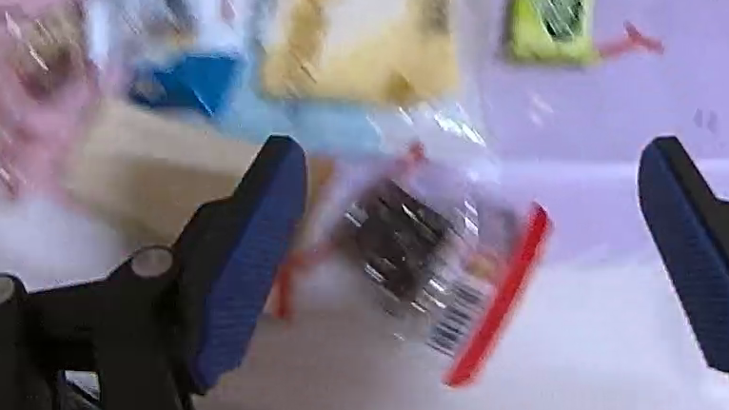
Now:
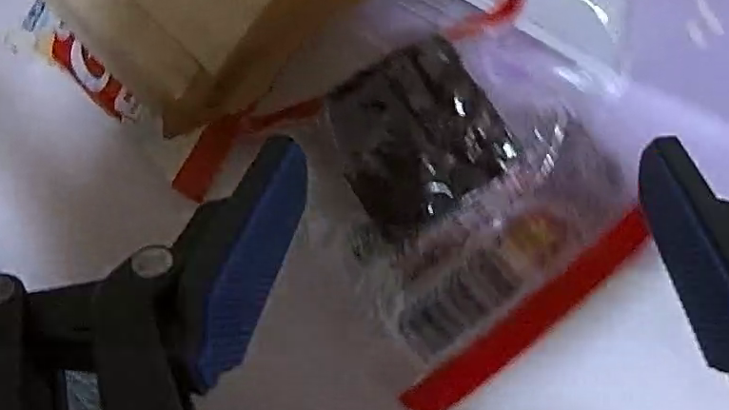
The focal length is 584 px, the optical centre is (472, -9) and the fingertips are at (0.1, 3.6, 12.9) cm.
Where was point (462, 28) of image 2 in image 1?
[394, 169]
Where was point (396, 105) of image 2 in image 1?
[377, 224]
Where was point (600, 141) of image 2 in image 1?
[496, 204]
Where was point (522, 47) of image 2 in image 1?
[431, 168]
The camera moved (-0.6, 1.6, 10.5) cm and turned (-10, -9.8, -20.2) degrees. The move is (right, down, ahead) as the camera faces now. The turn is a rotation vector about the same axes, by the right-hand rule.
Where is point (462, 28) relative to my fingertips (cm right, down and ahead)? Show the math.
Same point in image 1: (394, 169)
Lens distortion: too large to triangulate
Estimated depth ≈ 14.5 cm
Right of the camera = (x - centre x) × depth / focal length = (462 - 472) × 14.5 / 584 = -0.2 cm
Down from the camera = (y - centre y) × depth / focal length = (28 - (-9)) × 14.5 / 584 = 0.9 cm
From the fingertips = (right, down, depth) - fingertips = (-0.2, 0.9, 14.5) - (0.1, 3.6, 12.9) = (-0.3, -2.7, 1.6) cm
Between the fingers? no
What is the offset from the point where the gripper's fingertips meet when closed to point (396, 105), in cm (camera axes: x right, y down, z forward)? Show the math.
Same point in image 1: (377, 224)
Lens distortion: too large to triangulate
Estimated depth ≈ 12.9 cm
Right of the camera = (x - centre x) × depth / focal length = (396 - 472) × 12.9 / 584 = -1.7 cm
Down from the camera = (y - centre y) × depth / focal length = (105 - (-9)) × 12.9 / 584 = 2.5 cm
From the fingertips = (right, down, depth) - fingertips = (-1.7, 2.5, 12.9) - (0.1, 3.6, 12.9) = (-1.8, -1.1, 0.0) cm
Between the fingers? maybe
